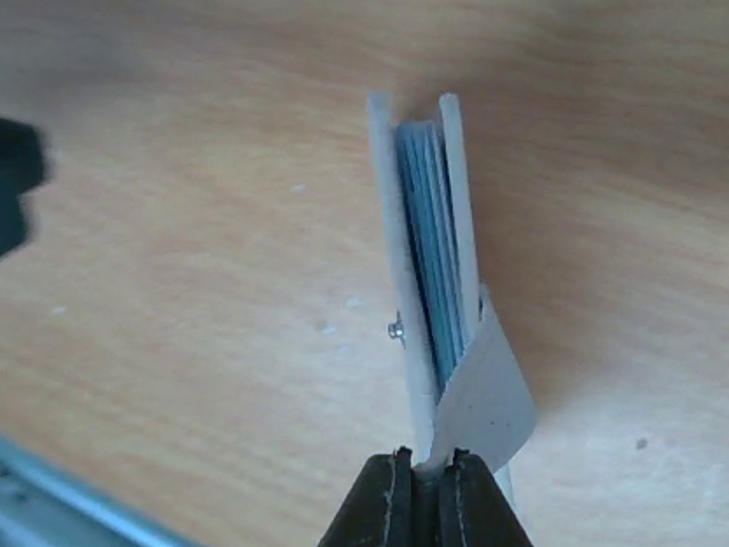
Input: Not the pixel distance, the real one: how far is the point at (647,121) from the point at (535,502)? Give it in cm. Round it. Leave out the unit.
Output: 12
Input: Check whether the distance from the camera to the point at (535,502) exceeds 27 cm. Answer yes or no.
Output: No.
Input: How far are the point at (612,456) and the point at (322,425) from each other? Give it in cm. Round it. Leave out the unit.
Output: 9
